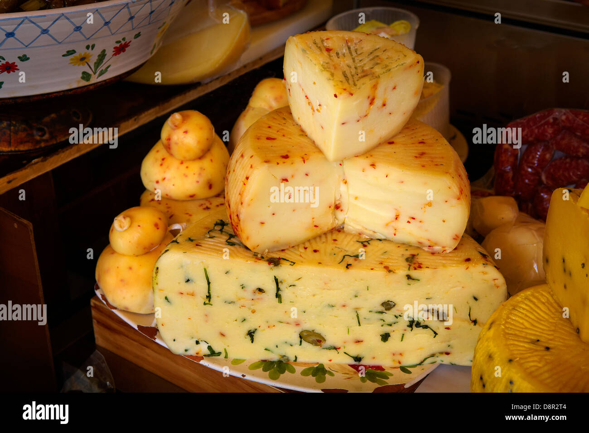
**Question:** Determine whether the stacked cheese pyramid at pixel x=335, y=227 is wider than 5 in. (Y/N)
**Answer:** Y.

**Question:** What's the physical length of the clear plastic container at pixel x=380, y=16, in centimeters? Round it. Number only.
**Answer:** 9

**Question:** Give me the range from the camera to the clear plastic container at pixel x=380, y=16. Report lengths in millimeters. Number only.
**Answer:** 867

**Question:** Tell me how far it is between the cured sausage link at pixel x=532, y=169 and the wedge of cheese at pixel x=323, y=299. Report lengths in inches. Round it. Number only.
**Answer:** 9

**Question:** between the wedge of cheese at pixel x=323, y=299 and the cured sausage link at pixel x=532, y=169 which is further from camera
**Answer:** cured sausage link

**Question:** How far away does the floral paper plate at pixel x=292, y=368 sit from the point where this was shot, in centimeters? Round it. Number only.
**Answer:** 62

